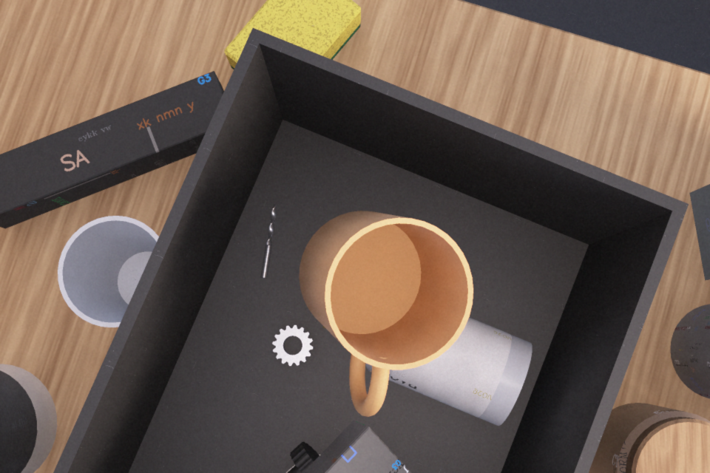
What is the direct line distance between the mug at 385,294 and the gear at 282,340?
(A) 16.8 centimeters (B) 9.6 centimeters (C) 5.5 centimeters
B
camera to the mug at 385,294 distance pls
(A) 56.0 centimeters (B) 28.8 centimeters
A
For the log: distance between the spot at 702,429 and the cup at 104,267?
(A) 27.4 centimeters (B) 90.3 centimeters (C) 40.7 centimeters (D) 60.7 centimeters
C
